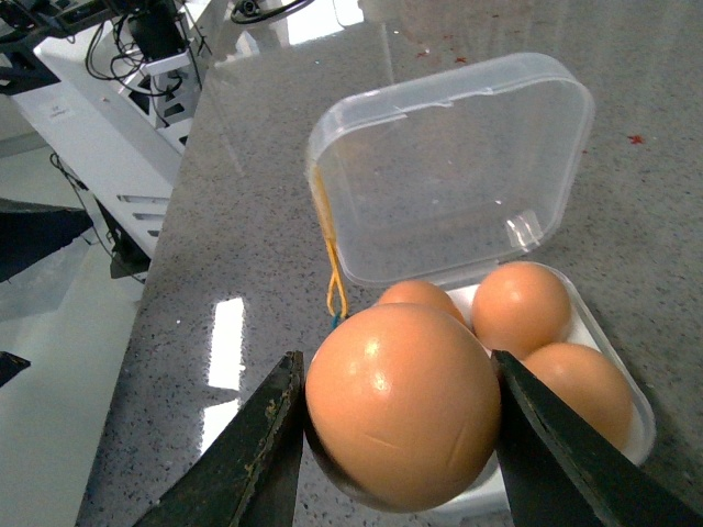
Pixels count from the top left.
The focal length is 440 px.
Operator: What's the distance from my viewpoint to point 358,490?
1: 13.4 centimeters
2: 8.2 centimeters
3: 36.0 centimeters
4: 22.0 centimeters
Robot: 2
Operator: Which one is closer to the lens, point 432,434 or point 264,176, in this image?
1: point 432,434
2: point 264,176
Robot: 1
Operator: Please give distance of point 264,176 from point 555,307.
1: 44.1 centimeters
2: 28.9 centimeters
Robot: 2
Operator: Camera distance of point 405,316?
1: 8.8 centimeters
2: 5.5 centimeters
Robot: 1
